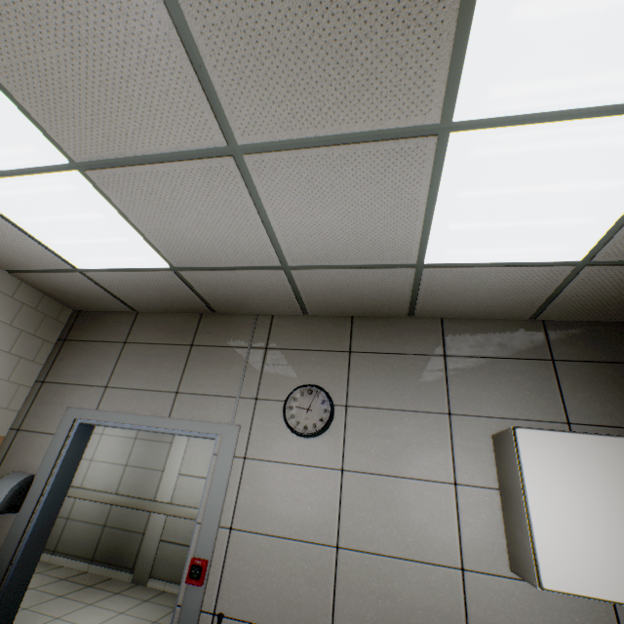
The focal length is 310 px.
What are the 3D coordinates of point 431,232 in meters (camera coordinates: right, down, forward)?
(0.74, -0.49, 1.93)

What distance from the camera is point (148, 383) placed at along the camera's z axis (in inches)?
122

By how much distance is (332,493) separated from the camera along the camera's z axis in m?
2.35

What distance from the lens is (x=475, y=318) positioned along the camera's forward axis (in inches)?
110

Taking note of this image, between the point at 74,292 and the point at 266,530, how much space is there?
3.02 m

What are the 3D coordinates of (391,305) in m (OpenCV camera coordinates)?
(0.71, -0.06, 2.77)

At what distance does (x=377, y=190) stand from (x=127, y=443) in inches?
271

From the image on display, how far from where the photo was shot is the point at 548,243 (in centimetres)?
189

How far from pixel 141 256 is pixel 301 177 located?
5.33 feet

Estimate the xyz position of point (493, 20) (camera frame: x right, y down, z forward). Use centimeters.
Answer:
(61, -97, 104)

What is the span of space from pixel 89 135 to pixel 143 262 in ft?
3.84

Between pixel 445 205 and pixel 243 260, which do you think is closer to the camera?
pixel 445 205

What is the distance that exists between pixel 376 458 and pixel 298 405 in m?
0.75

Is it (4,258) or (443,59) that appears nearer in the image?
(443,59)

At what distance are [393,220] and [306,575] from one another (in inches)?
96.1

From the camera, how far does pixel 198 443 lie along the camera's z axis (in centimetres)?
596

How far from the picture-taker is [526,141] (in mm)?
1378

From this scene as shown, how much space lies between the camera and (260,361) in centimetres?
299

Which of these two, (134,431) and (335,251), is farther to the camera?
(134,431)

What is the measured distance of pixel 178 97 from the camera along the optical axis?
1.39 metres

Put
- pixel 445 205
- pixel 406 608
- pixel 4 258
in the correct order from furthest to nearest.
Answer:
pixel 4 258
pixel 406 608
pixel 445 205

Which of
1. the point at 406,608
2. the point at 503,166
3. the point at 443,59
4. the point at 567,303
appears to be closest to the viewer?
the point at 443,59

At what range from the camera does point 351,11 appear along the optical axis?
3.49ft
